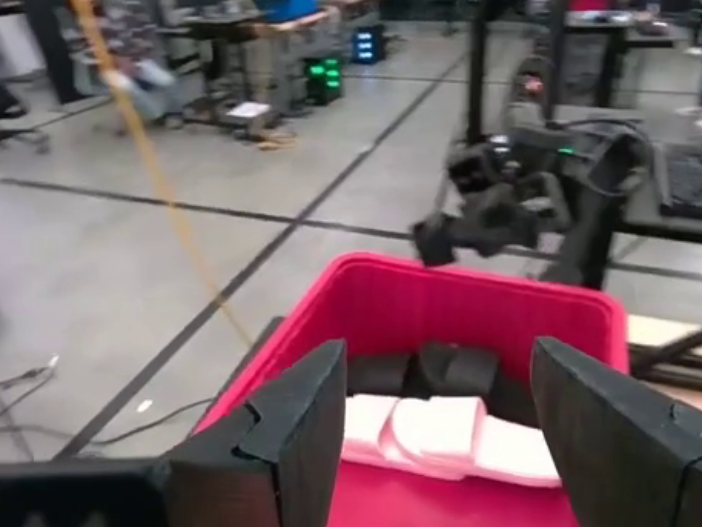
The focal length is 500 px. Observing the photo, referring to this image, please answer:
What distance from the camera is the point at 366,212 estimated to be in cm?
315.8

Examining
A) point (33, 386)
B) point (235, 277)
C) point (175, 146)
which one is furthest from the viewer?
point (175, 146)

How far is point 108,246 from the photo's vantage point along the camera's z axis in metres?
3.032

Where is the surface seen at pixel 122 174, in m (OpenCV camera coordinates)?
(-1.718, -0.674, 3.912)

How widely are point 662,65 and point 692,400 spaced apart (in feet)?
17.553

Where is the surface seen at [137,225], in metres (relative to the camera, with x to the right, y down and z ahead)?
(-1.331, -0.241, 3.243)

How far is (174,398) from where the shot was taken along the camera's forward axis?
6.606 feet

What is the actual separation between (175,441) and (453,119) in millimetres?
3613

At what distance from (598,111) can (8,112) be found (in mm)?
4402

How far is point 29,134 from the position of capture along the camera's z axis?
14.858 ft

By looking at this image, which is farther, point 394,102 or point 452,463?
point 394,102

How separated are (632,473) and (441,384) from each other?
0.698m

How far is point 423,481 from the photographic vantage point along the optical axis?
66.5 centimetres

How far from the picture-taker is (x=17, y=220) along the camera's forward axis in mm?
3385

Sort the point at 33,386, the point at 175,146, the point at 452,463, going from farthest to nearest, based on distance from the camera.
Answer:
the point at 175,146 > the point at 33,386 > the point at 452,463

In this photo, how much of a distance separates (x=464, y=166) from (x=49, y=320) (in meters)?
2.538

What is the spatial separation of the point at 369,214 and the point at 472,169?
8.544 feet

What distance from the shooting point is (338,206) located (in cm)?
326.5

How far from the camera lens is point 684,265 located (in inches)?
95.92

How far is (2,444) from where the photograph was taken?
1896 mm

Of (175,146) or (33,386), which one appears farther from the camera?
(175,146)

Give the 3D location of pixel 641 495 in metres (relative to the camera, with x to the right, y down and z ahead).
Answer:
(0.040, 0.032, 0.065)

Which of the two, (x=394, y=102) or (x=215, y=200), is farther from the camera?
(x=394, y=102)
